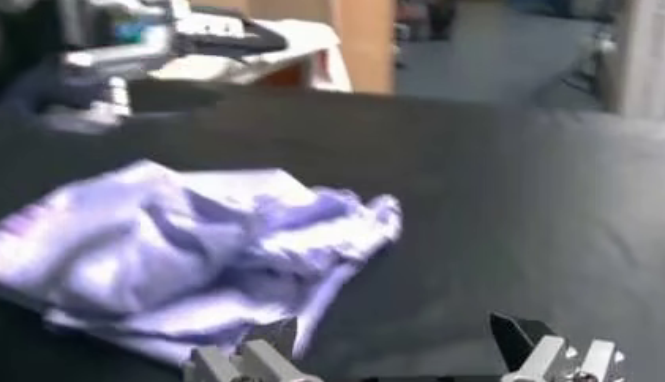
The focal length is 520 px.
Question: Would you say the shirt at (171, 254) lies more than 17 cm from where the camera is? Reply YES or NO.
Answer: YES

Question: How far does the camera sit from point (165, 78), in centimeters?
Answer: 96.1

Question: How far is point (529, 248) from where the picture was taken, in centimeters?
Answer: 38.7

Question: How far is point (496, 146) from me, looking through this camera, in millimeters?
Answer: 568

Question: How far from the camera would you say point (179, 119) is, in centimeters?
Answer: 74.5

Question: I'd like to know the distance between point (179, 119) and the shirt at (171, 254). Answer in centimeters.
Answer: 46.8

